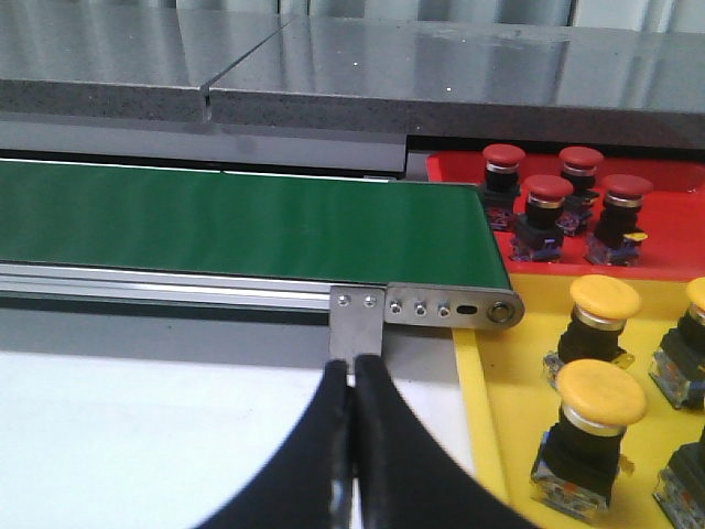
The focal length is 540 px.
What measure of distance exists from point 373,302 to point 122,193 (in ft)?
0.726

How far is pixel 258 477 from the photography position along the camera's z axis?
72 mm

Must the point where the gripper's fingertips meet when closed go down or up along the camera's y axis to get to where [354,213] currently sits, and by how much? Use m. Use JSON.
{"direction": "up", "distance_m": 0.060}

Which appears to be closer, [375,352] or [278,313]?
[375,352]

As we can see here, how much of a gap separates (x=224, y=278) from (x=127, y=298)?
64 millimetres

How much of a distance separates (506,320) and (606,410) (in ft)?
0.306

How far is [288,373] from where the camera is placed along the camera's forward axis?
1.154 feet

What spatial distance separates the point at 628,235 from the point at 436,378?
0.212 metres

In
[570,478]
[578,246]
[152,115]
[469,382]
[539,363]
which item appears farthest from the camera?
[152,115]

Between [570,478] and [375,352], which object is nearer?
[570,478]

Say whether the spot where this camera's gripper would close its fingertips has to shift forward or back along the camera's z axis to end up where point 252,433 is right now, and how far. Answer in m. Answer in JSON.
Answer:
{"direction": "forward", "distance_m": 0.193}

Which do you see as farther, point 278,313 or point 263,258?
point 278,313

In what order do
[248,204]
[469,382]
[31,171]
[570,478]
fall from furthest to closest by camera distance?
[31,171], [248,204], [469,382], [570,478]

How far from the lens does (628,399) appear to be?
0.784 feet

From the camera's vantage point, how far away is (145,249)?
343mm

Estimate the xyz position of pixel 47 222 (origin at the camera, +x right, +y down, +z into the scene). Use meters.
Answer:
(-0.204, -0.020, 0.371)

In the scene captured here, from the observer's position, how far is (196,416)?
0.320 metres

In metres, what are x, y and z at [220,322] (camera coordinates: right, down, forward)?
(-0.093, 0.051, 0.396)

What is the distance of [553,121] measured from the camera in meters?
0.574

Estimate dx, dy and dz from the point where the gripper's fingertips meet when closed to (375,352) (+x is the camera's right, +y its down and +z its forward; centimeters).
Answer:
(1.4, 3.1, 22.5)

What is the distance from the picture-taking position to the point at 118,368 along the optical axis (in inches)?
13.83

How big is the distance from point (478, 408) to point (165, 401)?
0.602ft

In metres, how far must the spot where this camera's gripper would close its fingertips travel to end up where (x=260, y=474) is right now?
0.046

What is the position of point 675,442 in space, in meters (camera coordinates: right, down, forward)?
(0.187, 0.109, 0.312)

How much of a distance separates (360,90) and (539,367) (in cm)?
36.7

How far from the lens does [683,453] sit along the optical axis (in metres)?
0.263

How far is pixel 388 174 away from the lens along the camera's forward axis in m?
0.642
